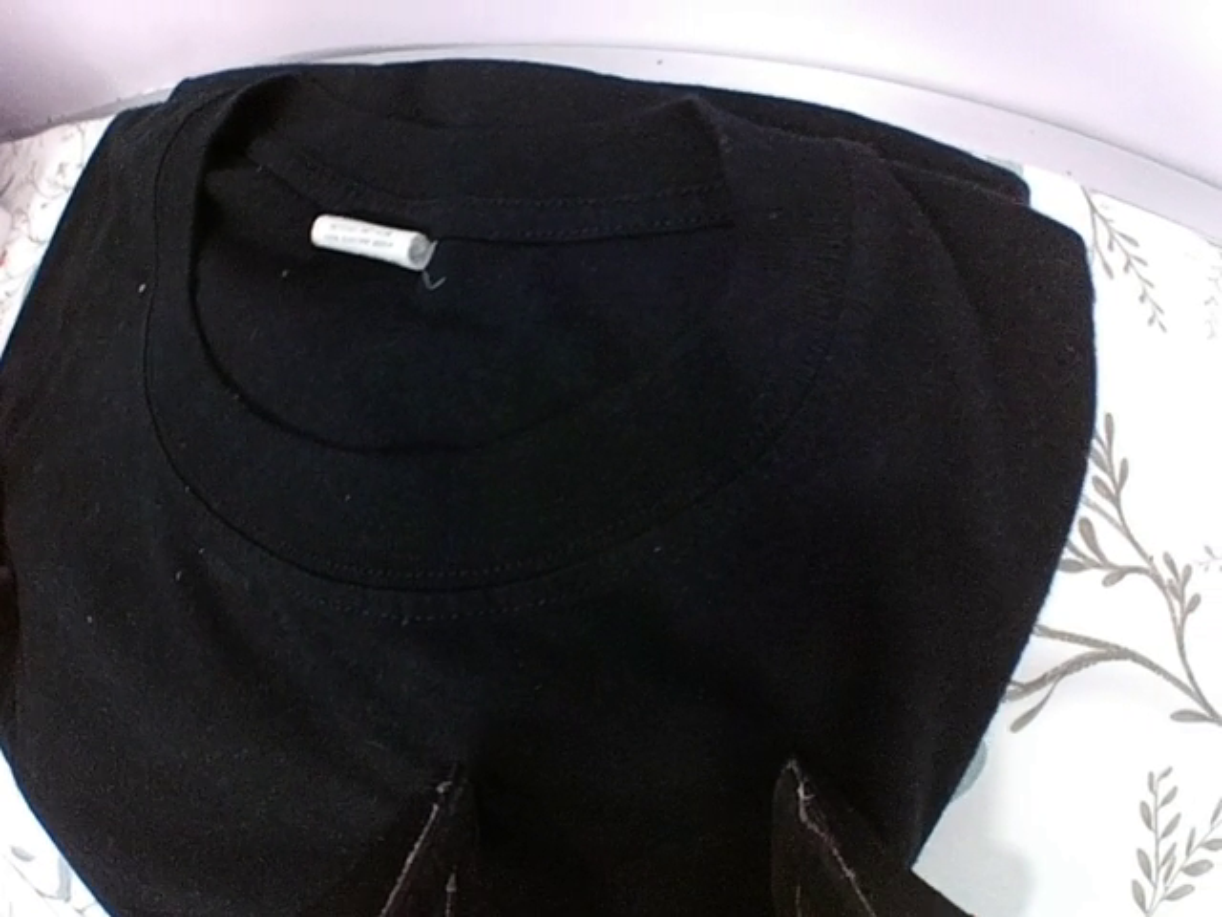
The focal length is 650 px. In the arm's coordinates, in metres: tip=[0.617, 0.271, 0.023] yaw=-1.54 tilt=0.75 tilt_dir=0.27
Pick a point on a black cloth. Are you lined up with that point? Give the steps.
Black cloth: pixel (638, 507)
Where the gripper would land if lowered vertically: (622, 788)
Error right in the image ≈ 0.004 m
Error up in the image ≈ 0.045 m
Image right, in the arm's axes = (cos(yaw), sin(yaw)) = (cos(-1.54), sin(-1.54)) = (0.031, -1.000)
Image up, in the arm's axes = (-sin(yaw), cos(yaw)) = (1.000, 0.031)
Move = error right · image right + error up · image up = 0.004 · (0.031, -1.000) + 0.045 · (1.000, 0.031) = (0.045, -0.003) m
New position = tip + move = (0.617, 0.271) + (0.045, -0.003) = (0.662, 0.268) m
Distance to move = √(0.045² + (-0.003)²) = 0.045 m
Lined up (within 0.02 m)? 0.045 ≥ 0.02, so no
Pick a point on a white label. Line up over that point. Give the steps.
White label: pixel (337, 234)
Where the gripper would land if lowered vertically: (622, 788)
Error right in the image ≈ -0.062 m
Error up in the image ≈ 0.110 m
Image right, in the arm's axes = (cos(yaw), sin(yaw)) = (cos(-1.54), sin(-1.54)) = (0.031, -1.000)
Image up, in the arm's axes = (-sin(yaw), cos(yaw)) = (1.000, 0.031)
Move = error right · image right + error up · image up = -0.062 · (0.031, -1.000) + 0.110 · (1.000, 0.031) = (0.108, 0.065) m
New position = tip + move = (0.617, 0.271) + (0.108, 0.065) = (0.725, 0.336) m
Distance to move = √(0.108² + 0.065²) = 0.126 m
Lined up before moving (within 0.02 m)? 0.126 ≥ 0.02, so no
